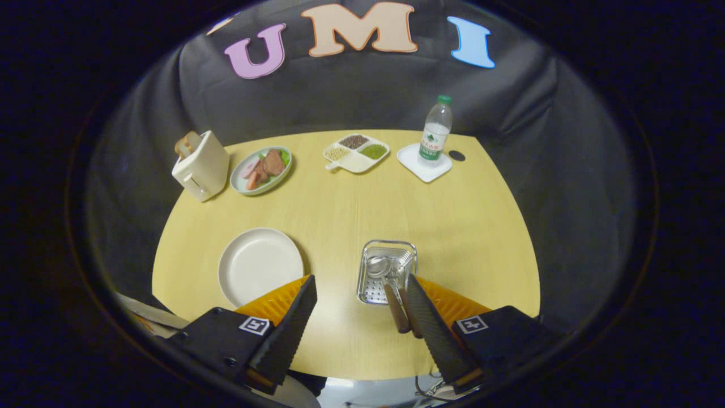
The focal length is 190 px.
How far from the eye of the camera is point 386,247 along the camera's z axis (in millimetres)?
309

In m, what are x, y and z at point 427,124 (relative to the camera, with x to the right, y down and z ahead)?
(0.144, -0.231, 0.369)

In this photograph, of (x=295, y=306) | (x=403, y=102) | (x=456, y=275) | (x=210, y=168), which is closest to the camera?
(x=295, y=306)

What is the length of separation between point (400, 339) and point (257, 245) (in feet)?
1.214

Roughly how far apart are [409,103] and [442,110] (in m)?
0.280

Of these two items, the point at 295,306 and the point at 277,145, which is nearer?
the point at 295,306

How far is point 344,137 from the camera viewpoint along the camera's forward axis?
21.72 inches

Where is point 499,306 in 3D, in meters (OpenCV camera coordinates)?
(0.285, 0.231, 0.264)

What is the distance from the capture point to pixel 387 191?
0.434 m

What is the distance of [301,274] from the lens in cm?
30.9

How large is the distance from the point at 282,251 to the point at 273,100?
638 mm

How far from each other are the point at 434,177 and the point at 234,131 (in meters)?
0.888

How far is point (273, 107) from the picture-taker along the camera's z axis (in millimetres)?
558

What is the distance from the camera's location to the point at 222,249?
363 mm

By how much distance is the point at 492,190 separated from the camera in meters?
0.426

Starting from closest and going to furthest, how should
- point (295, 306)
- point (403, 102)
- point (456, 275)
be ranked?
point (295, 306) < point (456, 275) < point (403, 102)

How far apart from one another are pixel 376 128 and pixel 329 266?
0.592 meters

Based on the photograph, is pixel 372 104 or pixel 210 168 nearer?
pixel 210 168

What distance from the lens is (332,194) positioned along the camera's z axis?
43.9 cm

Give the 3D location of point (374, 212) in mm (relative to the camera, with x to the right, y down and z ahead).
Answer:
(20, 3, 405)

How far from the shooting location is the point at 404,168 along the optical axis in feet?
1.557

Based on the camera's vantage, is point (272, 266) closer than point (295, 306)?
No

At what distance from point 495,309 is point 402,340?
208 millimetres
